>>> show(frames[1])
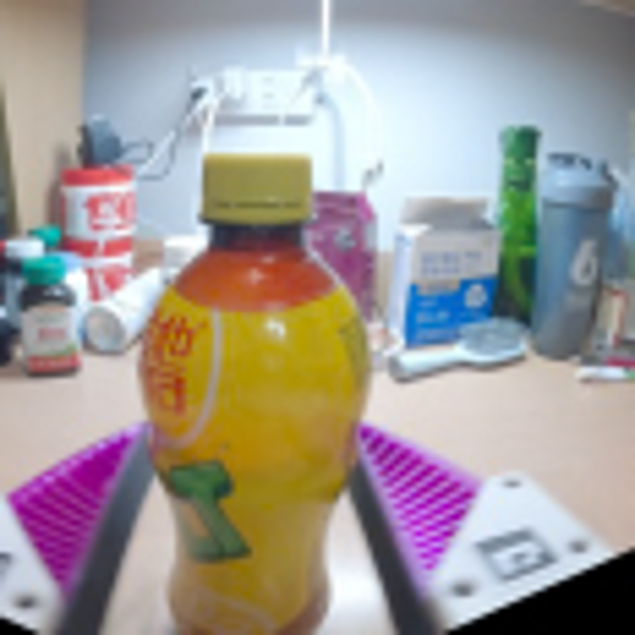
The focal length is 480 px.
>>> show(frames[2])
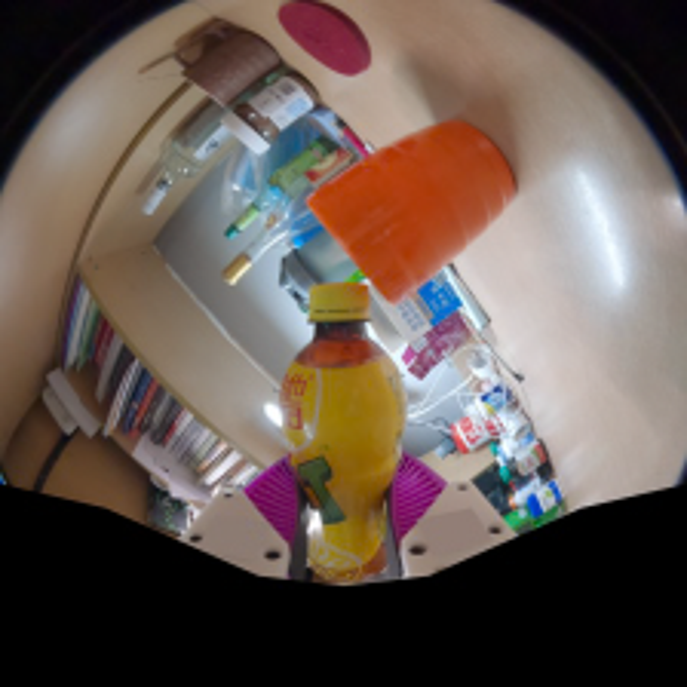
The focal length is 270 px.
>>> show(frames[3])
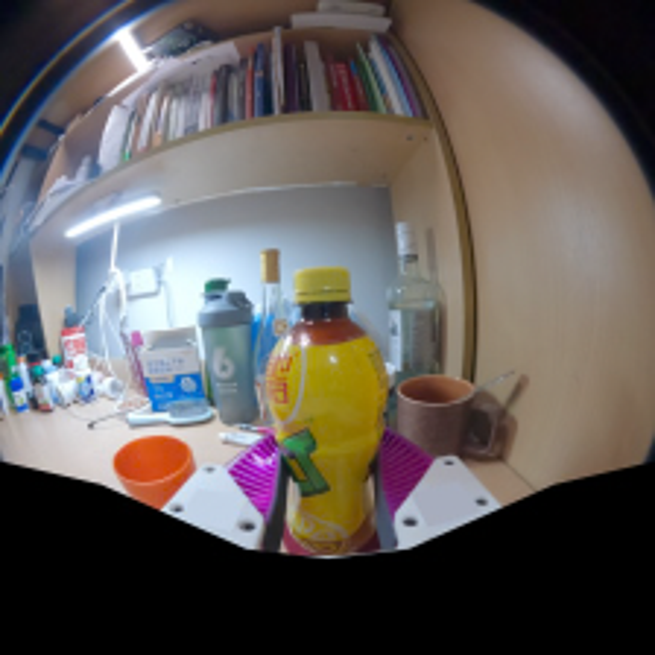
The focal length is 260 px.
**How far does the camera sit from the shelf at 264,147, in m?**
0.330 m

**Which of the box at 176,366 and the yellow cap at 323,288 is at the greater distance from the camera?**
The box

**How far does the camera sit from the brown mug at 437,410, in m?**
0.233 m

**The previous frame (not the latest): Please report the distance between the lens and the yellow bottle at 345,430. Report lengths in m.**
0.093 m

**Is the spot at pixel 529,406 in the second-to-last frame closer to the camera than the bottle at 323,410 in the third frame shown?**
No

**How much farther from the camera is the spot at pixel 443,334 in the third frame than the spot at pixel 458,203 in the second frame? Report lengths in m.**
0.265 m

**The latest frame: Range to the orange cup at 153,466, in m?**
0.164 m

